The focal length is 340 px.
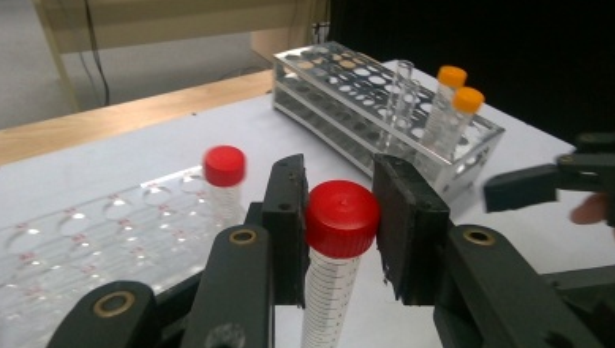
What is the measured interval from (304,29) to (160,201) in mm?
1738

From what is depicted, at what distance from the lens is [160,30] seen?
4.640 feet

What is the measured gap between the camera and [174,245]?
0.629ft

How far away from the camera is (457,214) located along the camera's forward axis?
0.342 metres

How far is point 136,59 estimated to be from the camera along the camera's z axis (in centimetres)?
207.4

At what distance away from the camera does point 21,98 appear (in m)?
1.625

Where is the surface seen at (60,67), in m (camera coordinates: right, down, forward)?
(-0.975, -0.422, 1.340)

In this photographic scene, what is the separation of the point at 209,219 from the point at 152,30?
4.762 ft

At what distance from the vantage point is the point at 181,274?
0.185 meters

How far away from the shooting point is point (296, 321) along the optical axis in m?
0.240

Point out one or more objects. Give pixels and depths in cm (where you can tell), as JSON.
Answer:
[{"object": "clear rack", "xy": [65, 244]}, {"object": "red-capped tube", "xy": [340, 250], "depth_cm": 9.2}]

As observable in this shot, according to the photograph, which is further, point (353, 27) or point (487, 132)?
point (353, 27)

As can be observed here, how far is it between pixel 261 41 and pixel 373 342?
2.251 m

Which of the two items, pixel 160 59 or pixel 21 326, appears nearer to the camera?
pixel 21 326

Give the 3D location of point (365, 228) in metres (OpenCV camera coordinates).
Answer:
(0.016, 0.015, 0.092)

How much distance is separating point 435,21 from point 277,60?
37.27 inches

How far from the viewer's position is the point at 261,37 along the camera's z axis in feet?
7.274

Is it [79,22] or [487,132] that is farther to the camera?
[79,22]
